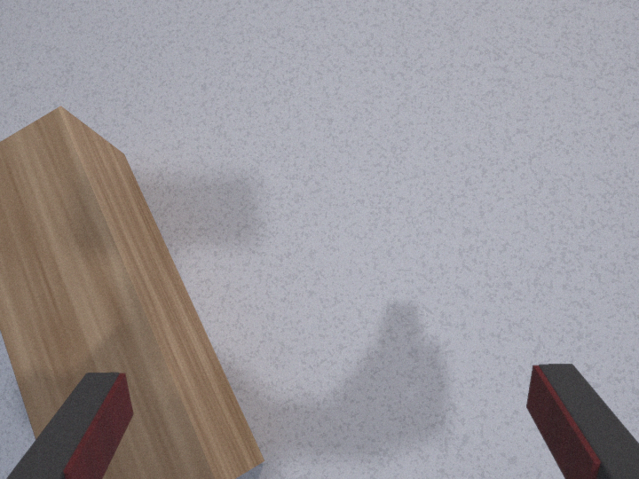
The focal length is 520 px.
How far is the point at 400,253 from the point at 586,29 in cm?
12.3

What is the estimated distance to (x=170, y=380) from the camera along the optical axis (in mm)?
161

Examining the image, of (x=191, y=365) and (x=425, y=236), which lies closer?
(x=191, y=365)

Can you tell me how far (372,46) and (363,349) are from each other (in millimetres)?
134

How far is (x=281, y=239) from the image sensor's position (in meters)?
0.217

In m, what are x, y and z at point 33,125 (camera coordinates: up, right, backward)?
(0.043, -0.108, -0.195)

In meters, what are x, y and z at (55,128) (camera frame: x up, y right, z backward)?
(0.042, -0.099, -0.193)

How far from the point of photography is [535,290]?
194 millimetres

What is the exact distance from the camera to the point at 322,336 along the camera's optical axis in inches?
8.03

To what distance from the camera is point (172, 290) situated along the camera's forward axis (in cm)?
20.1

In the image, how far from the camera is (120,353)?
0.167 meters

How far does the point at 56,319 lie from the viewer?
17.4 centimetres

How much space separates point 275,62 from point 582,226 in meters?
0.149

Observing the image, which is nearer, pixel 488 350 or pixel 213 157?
pixel 488 350

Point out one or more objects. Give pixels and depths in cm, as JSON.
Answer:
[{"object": "block", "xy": [107, 306], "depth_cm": 17.1}]

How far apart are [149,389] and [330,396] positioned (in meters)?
0.069

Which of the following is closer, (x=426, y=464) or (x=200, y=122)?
(x=426, y=464)

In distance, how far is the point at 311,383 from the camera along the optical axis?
20.0cm
